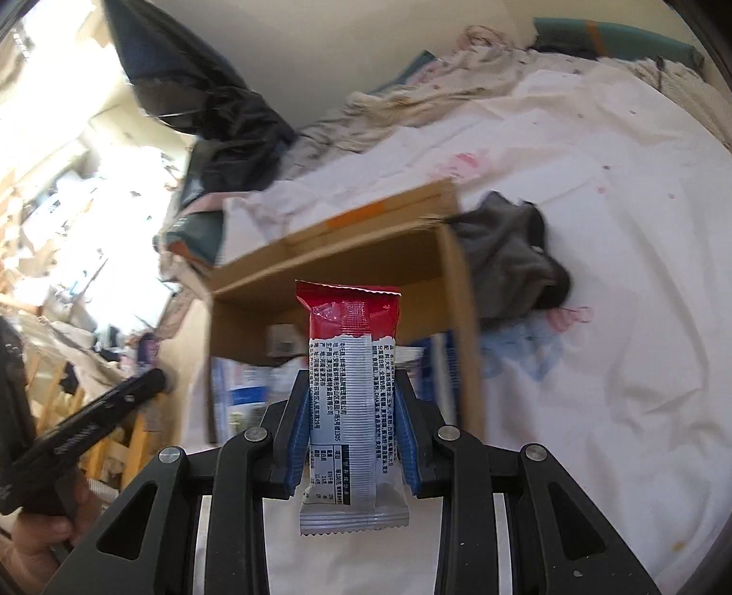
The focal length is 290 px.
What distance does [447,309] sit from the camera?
0.934 feet

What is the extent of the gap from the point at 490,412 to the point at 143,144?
373.4 centimetres

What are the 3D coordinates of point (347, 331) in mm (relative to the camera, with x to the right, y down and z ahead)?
(-7, 13, 112)

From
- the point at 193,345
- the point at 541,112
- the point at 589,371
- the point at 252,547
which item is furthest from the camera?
the point at 193,345

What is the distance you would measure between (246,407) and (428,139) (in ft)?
2.262

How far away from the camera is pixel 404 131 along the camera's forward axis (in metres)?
0.726

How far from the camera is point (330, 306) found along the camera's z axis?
117mm

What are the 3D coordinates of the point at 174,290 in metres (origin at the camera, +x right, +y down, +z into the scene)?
(-1.911, -0.080, 2.487)

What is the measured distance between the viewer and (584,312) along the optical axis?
0.237 metres

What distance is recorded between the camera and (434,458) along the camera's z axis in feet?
0.233

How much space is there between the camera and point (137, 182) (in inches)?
86.92

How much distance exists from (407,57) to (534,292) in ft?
5.200

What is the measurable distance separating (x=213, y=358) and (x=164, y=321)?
2.568 metres

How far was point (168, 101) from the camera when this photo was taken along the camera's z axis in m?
0.730

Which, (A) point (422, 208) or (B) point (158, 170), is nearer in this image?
(A) point (422, 208)

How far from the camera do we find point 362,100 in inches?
40.04

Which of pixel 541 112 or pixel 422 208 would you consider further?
pixel 541 112

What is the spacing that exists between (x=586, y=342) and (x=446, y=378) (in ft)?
0.486

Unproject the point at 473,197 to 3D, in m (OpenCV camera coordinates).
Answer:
(0.170, -0.157, 0.422)

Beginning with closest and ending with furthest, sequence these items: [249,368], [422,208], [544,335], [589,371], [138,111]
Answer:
[589,371]
[544,335]
[249,368]
[422,208]
[138,111]

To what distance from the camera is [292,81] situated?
1252mm

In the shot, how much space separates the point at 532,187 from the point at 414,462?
0.427 meters

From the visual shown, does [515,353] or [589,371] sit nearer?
[589,371]
